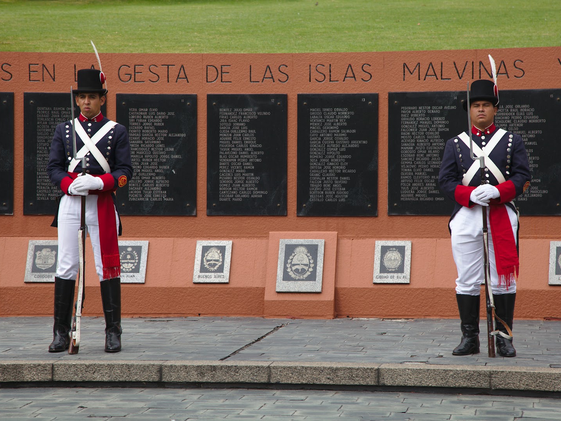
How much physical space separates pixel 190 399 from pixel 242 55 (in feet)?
23.5

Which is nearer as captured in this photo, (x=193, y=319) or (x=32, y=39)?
(x=193, y=319)

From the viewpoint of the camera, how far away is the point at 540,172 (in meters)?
14.7

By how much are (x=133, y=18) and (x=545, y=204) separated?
66.9 feet

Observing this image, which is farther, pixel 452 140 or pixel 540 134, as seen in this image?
pixel 540 134

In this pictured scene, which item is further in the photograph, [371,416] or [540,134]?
[540,134]

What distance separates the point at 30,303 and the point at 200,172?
2.26 m

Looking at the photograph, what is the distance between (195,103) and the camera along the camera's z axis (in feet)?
51.1

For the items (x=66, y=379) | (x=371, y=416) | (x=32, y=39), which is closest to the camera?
(x=371, y=416)

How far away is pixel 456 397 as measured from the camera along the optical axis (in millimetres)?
9101

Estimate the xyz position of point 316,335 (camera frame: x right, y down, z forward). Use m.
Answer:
(0.30, 1.06, 12.34)

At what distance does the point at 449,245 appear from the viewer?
14.9 metres

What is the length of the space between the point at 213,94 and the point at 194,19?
18.2 m

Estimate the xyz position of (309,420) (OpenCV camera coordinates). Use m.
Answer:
(0.16, 1.13, 7.90)

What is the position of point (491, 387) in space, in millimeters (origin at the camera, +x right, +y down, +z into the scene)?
(1323, 1109, 9122)

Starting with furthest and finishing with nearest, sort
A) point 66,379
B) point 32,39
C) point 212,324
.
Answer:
point 32,39 > point 212,324 > point 66,379

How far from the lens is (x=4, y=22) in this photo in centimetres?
3111

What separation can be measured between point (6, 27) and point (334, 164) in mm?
15941

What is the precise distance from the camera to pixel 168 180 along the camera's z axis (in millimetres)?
15557

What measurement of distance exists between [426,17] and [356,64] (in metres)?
18.6

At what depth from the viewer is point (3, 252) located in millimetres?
15422

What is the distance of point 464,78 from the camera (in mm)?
15009

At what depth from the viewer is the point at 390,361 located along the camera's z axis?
32.7ft
